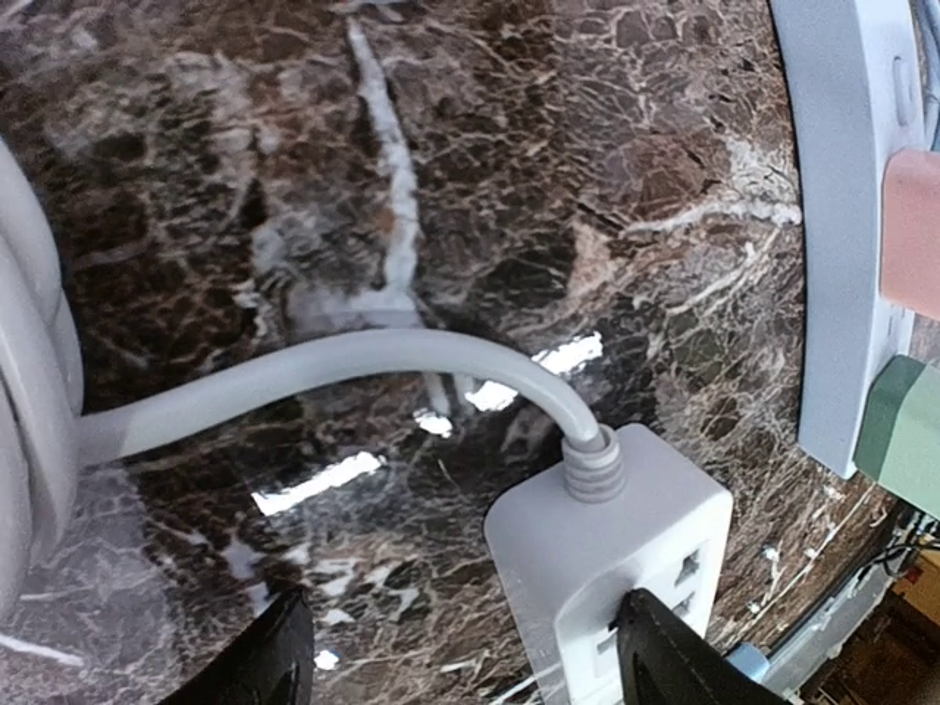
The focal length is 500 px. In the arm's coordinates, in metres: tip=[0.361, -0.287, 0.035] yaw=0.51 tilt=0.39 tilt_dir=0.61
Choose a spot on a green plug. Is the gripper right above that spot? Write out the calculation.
Green plug: pixel (889, 434)
Where the gripper would land: (437, 561)
Offset right in the picture: about 0.139 m
Offset up in the picture: about 0.013 m
Picture right, in the arm's axes = (cos(yaw), sin(yaw)) = (cos(0.51), sin(0.51)) = (0.873, 0.488)
Picture up, in the arm's axes = (-sin(yaw), cos(yaw)) = (-0.488, 0.873)
Move = offset right * picture right + offset up * picture up = 0.139 * (0.873, 0.488) + 0.013 * (-0.488, 0.873) = (0.115, 0.079) m
New position = tip + move = (0.361, -0.287) + (0.115, 0.079) = (0.476, -0.208) m
Length of the move = sqrt(0.115^2 + 0.079^2) = 0.140 m
Lined up (within 0.02 m)? 0.140 >= 0.02, so no
